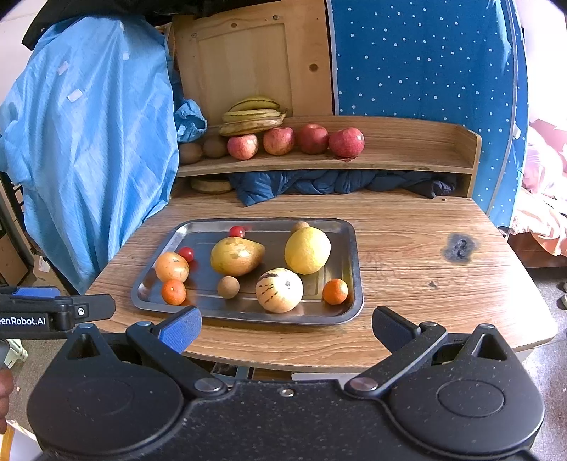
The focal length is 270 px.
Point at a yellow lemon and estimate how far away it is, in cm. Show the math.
Location: (307, 249)
Edges: (287, 240), (326, 261)
Apparent span = sqrt((326 - 287)^2 + (261 - 240)^2) = 44 px
Actual span: about 5.5 cm
Depth = focal length * actual span / apparent span = 270 * 5.5 / 44 = 33.8 cm
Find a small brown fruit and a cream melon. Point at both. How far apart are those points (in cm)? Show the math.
Small brown fruit: pixel (228, 287), depth: about 31.4 cm
Cream melon: pixel (280, 290), depth: about 27.4 cm
Offset in the image plane: about 6.4 cm
Depth offset = 31.4 - 27.4 = 4.0 cm
Total distance = sqrt(offset in the image plane^2 + depth offset^2) = sqrt(6.4^2 + 4.0^2) = 7.5 cm
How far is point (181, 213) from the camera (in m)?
0.516
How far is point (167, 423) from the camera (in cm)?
4.0
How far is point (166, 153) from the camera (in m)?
0.494
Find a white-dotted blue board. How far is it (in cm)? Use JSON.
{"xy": [424, 63], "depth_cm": 40.5}
